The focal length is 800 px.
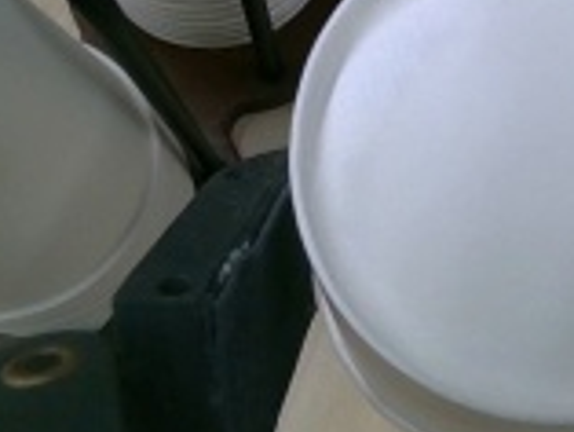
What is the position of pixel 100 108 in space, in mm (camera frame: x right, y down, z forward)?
(-39, -24, 184)

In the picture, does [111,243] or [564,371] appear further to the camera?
[111,243]

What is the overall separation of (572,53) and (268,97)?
0.187 meters

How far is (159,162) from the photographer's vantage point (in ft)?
0.708

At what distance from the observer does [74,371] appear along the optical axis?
0.232 ft

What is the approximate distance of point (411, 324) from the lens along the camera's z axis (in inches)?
3.06

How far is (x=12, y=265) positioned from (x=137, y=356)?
117mm

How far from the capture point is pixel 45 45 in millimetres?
161

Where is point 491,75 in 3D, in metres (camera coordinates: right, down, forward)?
(0.021, -0.015, 0.081)

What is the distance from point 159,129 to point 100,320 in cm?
5.5

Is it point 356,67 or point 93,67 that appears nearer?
point 356,67

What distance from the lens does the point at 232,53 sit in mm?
264

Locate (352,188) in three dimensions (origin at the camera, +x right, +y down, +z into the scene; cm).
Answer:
(0.7, -0.3, 8.2)

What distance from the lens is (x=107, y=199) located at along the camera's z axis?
0.196m

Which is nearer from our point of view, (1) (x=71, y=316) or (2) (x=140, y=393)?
(2) (x=140, y=393)

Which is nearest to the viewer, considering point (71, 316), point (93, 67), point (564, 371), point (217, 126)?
point (564, 371)

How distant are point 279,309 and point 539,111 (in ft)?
0.115

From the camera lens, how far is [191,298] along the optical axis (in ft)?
0.239

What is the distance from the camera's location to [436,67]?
0.270 feet

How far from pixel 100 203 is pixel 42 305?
31 mm

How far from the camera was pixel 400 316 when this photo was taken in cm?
7.8

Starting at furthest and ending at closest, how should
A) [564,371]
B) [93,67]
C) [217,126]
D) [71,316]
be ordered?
[217,126] → [71,316] → [93,67] → [564,371]
